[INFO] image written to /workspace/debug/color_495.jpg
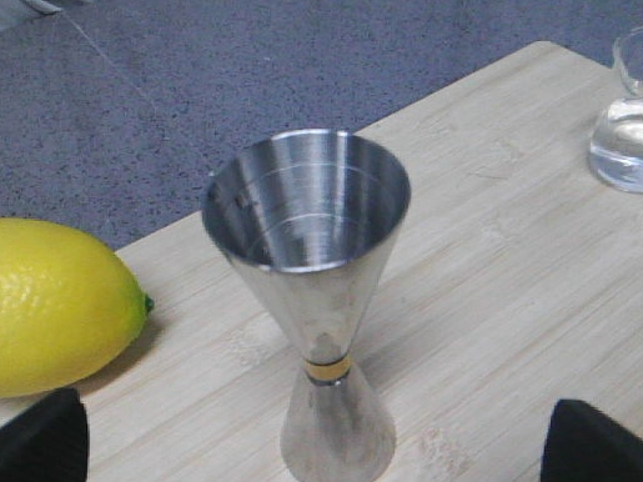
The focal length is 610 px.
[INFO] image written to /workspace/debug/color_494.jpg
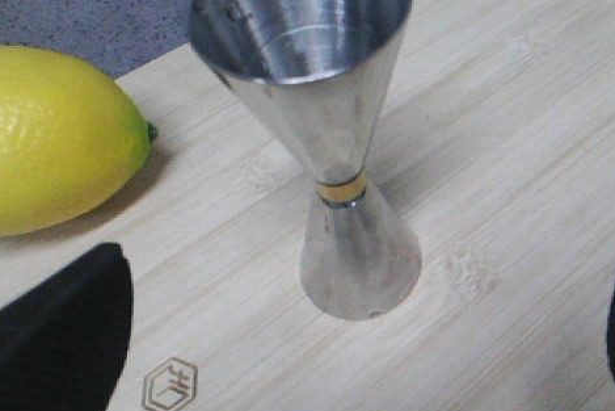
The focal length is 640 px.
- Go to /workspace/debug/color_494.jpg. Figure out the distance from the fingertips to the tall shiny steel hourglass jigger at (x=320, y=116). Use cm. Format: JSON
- {"estimate_cm": 3.8}
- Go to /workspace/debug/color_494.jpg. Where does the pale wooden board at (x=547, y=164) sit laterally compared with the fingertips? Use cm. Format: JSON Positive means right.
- {"right_cm": 6.5}
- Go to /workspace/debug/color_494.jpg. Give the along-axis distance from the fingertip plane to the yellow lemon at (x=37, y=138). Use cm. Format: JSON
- {"estimate_cm": 9.0}
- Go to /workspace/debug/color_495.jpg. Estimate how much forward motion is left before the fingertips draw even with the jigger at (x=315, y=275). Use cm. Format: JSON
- {"estimate_cm": 1.8}
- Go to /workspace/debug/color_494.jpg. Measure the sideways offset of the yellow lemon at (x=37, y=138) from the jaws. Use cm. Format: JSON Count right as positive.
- {"right_cm": -10.4}
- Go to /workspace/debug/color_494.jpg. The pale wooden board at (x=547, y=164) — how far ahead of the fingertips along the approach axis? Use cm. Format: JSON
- {"estimate_cm": 11.9}
